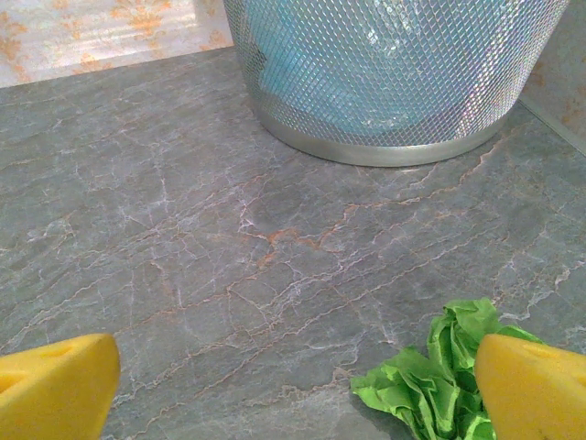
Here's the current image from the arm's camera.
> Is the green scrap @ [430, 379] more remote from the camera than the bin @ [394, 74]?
no
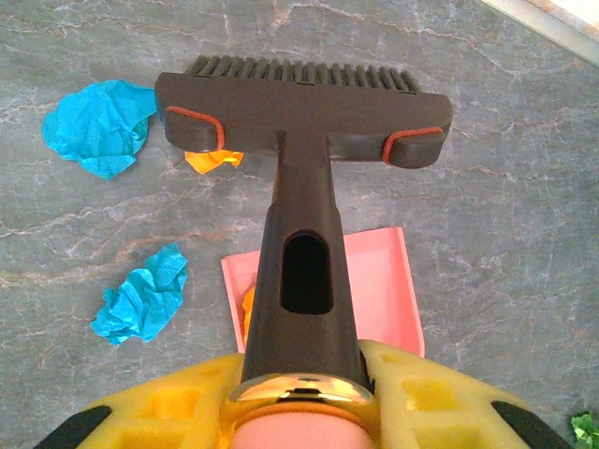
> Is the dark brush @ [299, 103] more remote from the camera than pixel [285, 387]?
yes
